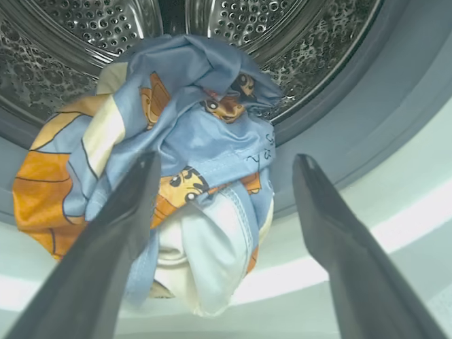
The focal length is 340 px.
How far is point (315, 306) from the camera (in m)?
0.334
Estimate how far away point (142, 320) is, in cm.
29.6
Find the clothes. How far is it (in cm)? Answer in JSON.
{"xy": [183, 161], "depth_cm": 21.0}
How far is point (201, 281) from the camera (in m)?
0.208
